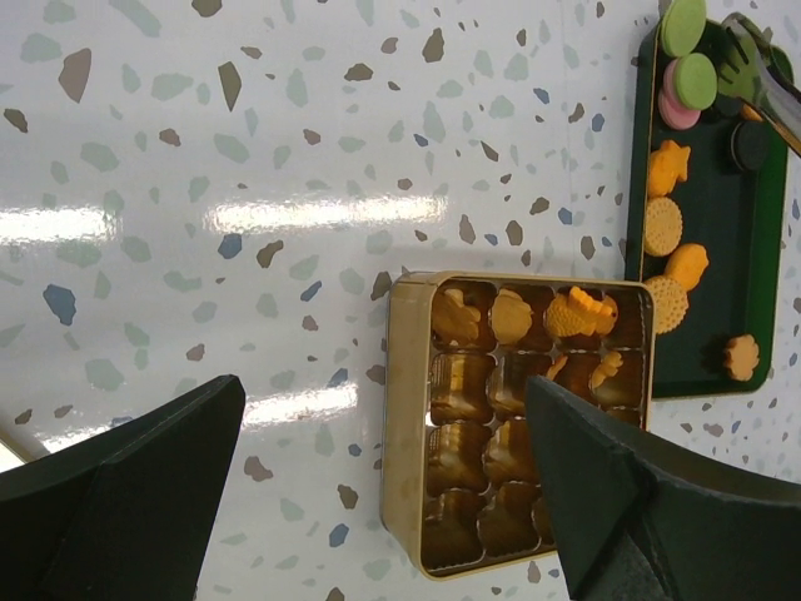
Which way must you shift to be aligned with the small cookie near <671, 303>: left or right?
right
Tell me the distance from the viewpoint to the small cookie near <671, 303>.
400 millimetres
